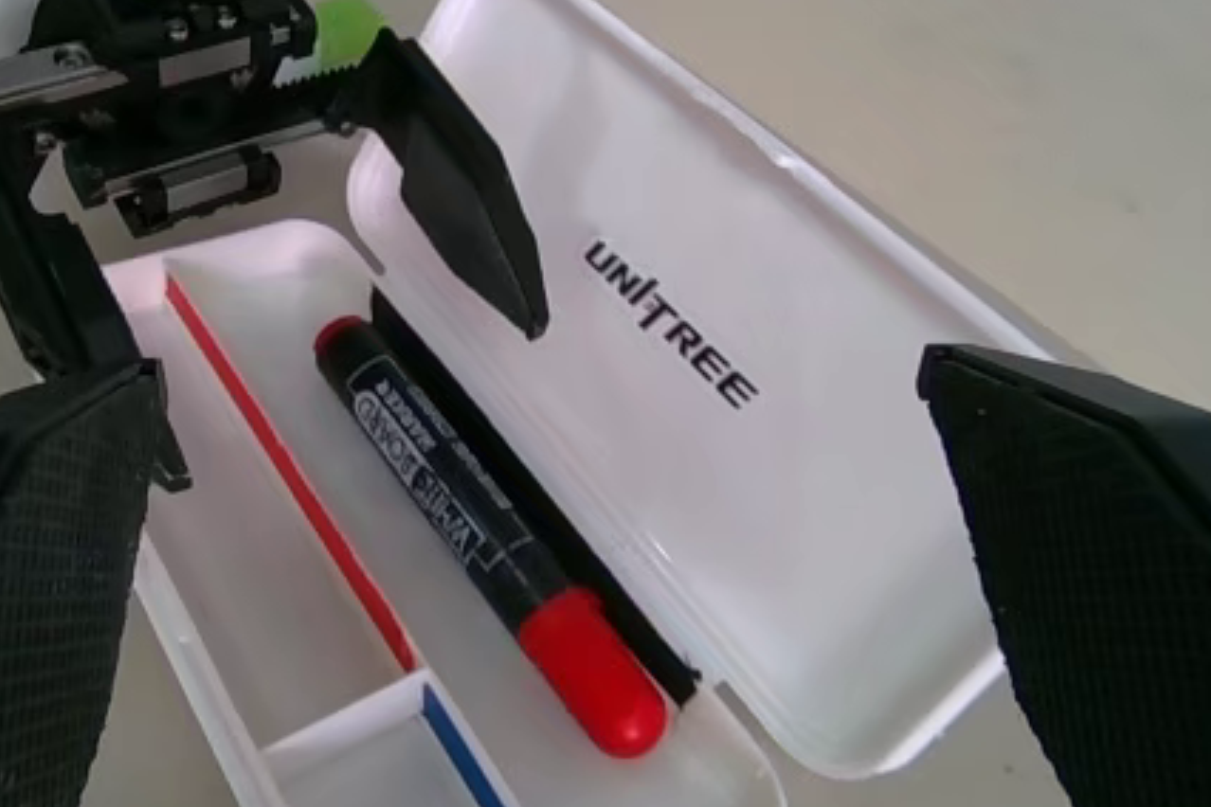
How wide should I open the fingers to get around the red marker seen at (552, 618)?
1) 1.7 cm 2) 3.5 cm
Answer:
1) 1.7 cm
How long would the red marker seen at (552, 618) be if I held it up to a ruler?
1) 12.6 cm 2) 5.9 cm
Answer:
1) 12.6 cm
